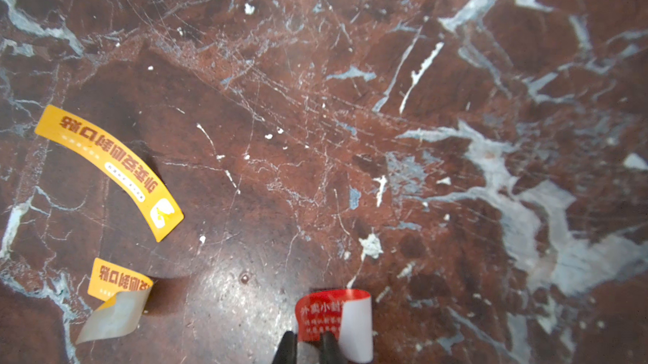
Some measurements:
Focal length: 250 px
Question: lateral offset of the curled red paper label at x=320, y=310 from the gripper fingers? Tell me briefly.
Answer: Something like 0.2 inches right.

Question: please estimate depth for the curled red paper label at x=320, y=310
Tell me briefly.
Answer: 4.1 inches, roughly.

